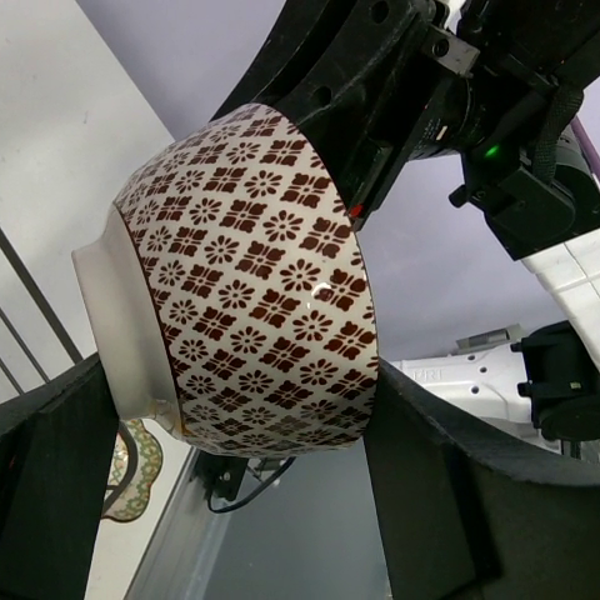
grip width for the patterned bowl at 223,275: 0.066 m
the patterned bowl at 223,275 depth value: 0.105 m
